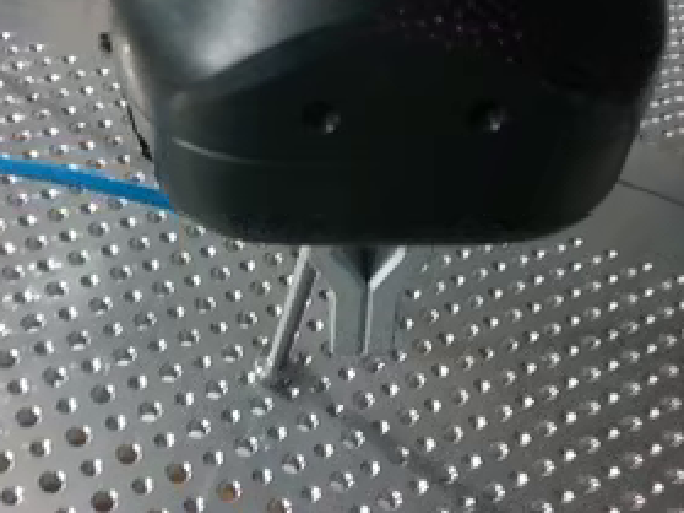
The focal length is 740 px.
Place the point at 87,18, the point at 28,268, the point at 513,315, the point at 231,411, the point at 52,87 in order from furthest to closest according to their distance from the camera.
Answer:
the point at 87,18, the point at 52,87, the point at 513,315, the point at 28,268, the point at 231,411

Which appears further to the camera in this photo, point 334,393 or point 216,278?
point 216,278

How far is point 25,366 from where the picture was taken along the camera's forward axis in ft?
0.940

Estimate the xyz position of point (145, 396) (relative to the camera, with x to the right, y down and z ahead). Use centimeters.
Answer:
(-7.8, 5.6, 29.1)

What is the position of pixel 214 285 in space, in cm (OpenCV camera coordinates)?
(-5.8, 1.3, 33.7)

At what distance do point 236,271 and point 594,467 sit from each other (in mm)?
179

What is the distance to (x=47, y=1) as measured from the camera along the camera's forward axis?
0.450m

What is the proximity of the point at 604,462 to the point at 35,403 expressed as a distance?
23.7cm

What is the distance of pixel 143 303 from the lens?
32.1 centimetres

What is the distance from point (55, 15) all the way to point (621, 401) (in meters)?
0.378

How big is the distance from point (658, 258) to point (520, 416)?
15.5 cm

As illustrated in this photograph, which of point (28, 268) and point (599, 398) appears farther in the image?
point (599, 398)

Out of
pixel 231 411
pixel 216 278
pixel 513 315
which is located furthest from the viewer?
pixel 513 315

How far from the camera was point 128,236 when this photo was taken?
1.128 feet

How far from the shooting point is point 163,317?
31.8 centimetres

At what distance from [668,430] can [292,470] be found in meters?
0.177

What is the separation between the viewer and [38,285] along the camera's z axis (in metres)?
0.313

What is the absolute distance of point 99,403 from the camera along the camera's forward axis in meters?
0.284

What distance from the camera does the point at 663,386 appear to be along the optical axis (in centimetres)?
36.5

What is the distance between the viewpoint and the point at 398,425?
31.2cm

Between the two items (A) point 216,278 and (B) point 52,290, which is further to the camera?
(A) point 216,278

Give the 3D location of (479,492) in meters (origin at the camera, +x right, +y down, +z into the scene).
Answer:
(0.055, 0.095, 0.300)

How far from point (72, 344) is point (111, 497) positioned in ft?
0.233
